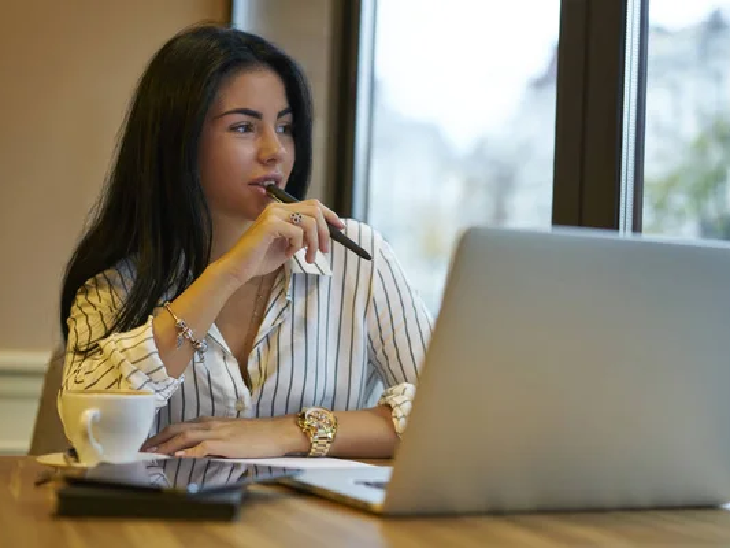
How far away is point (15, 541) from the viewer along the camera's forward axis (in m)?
0.75

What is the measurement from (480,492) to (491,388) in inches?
4.0

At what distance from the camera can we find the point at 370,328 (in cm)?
169

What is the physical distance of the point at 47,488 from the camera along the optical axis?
0.98 meters

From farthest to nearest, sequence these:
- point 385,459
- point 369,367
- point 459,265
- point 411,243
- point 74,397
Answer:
1. point 411,243
2. point 369,367
3. point 385,459
4. point 74,397
5. point 459,265

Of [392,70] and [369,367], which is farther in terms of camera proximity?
[392,70]

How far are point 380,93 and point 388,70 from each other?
57mm

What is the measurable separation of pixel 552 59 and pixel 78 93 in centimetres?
125

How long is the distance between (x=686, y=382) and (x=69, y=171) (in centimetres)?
195

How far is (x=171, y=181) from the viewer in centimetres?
166

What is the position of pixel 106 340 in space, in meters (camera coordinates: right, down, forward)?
(-0.34, 0.09, 1.43)

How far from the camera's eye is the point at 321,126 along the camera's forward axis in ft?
8.14

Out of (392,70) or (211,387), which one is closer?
(211,387)

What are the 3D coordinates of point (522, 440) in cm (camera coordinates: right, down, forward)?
(12, 13, 84)

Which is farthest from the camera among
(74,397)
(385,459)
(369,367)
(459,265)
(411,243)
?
(411,243)

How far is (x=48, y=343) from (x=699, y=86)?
1.66 meters

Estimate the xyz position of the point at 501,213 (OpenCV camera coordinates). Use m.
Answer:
(0.24, -0.11, 1.96)

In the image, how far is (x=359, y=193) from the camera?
247 centimetres

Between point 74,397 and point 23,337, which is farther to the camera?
point 23,337

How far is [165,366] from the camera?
1.43 metres

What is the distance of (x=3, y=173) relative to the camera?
2522mm

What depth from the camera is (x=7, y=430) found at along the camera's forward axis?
2.53 metres

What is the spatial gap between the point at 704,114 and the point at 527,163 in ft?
1.47
